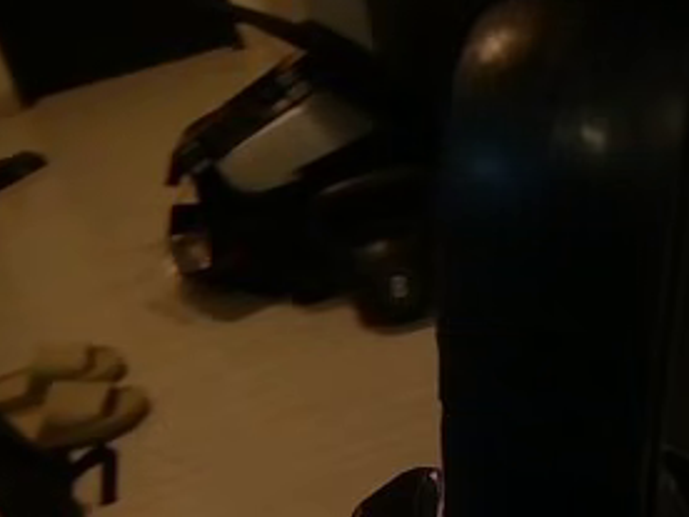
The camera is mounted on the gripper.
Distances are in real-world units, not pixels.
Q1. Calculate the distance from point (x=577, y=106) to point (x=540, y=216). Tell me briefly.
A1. About 0.8 cm.

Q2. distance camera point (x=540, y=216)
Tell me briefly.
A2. 6.3 cm, roughly.

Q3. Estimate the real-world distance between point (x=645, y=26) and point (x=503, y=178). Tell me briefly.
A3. Somewhere around 1.4 cm.

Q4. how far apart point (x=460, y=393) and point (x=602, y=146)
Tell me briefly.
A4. Roughly 1.9 cm.

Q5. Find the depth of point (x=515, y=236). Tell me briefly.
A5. Somewhere near 6.4 cm.

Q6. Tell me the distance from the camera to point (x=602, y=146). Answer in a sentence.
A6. It's roughly 6.3 cm from the lens.

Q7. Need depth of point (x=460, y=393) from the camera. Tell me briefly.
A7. Looks like 6.7 cm.

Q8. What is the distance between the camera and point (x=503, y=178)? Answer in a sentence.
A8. The depth is 6.4 cm.

